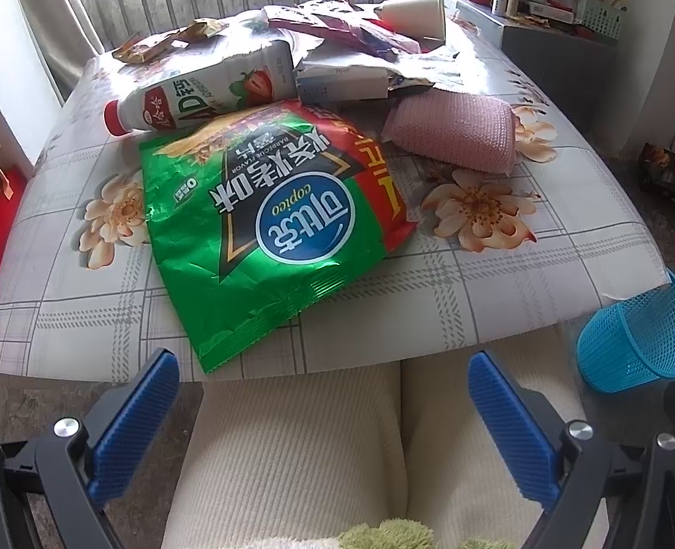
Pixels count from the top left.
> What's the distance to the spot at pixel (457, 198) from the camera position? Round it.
10 inches
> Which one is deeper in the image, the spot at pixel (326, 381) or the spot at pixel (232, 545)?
the spot at pixel (326, 381)
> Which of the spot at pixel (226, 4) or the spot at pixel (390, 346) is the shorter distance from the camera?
the spot at pixel (390, 346)
